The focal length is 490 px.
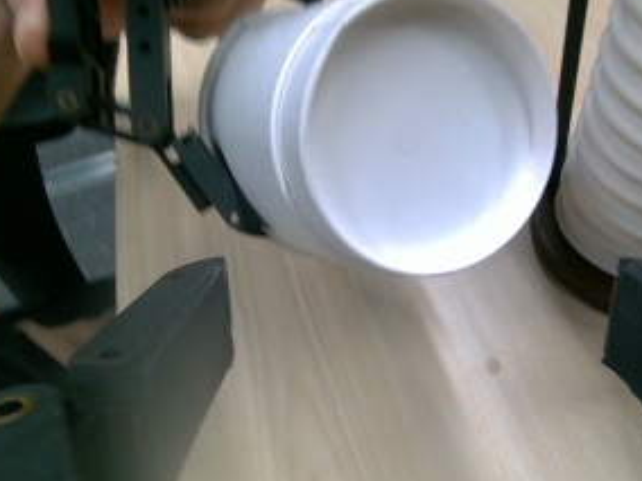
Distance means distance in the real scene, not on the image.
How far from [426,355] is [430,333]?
1.1 centimetres

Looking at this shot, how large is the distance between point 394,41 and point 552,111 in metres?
0.04

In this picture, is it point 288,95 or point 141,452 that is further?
point 288,95

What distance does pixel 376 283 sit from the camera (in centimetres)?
22.6

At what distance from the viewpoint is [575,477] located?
0.530ft

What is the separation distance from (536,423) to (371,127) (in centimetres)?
13.8

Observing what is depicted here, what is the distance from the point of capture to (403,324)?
0.691 ft

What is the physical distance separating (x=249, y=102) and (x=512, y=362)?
144 mm

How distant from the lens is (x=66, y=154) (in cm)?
132.7

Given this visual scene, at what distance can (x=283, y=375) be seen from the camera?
0.678 feet

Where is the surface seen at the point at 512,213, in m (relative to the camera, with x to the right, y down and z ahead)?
(0.043, -0.006, 0.106)

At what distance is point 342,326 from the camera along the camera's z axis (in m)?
0.21

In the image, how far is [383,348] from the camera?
8.08 inches

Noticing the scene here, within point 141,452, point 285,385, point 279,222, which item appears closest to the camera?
point 141,452

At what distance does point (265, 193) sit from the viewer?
0.407ft

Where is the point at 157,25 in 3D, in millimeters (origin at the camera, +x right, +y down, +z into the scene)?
(-46, -61, 146)

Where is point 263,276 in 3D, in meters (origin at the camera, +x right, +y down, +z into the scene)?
(-0.027, 0.017, 0.239)

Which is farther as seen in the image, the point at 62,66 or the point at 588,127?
the point at 588,127

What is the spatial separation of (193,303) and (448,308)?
15.1 centimetres

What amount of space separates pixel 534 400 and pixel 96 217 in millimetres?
1136

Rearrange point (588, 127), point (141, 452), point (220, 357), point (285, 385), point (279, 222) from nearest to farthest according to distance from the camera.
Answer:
1. point (141, 452)
2. point (220, 357)
3. point (279, 222)
4. point (588, 127)
5. point (285, 385)

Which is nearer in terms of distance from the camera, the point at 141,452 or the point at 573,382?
the point at 141,452

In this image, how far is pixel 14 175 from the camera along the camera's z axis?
1.179ft
